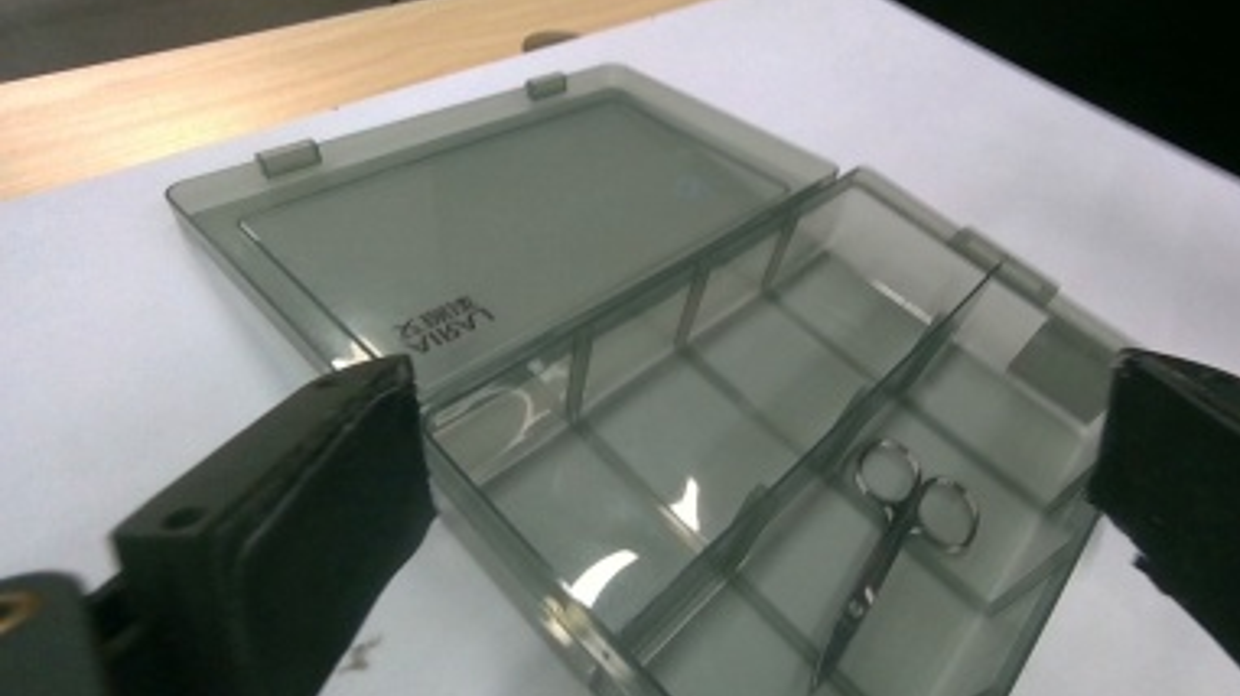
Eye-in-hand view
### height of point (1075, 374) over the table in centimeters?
2.1 centimeters

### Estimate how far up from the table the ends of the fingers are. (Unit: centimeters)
10.3 centimeters

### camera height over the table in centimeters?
18.2 centimeters

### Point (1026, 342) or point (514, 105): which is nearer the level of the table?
point (514, 105)

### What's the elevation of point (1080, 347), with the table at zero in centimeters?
3.2 centimeters

